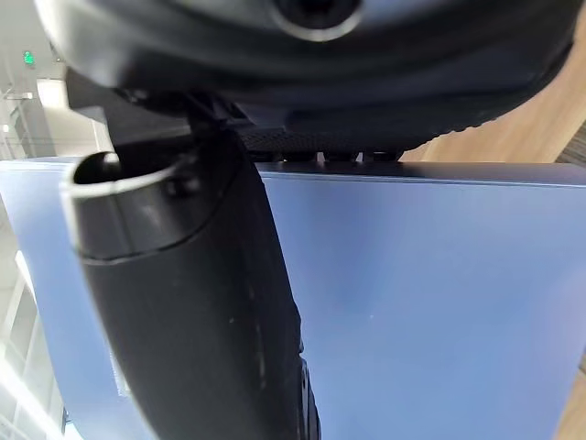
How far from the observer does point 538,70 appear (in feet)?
0.159

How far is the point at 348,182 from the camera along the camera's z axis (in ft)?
0.354

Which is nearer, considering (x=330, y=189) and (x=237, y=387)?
(x=237, y=387)

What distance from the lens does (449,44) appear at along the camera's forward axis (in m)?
0.042

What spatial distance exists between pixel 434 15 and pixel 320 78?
0.063ft

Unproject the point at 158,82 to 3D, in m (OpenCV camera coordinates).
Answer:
(-0.024, -0.024, 0.046)

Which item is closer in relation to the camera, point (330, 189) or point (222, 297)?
point (222, 297)

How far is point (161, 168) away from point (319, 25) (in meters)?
0.035

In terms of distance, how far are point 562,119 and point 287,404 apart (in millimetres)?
896

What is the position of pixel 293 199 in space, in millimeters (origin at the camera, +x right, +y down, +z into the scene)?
(-2, -10, 109)

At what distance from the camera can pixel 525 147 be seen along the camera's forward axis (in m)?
0.706

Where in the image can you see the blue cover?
(440, 303)

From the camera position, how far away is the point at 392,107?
0.197 ft

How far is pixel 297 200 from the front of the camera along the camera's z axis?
0.109 meters

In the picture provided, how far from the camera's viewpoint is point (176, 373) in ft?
0.174

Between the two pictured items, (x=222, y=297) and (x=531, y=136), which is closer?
(x=222, y=297)

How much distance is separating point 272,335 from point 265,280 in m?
0.013

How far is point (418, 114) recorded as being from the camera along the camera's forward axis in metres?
0.062
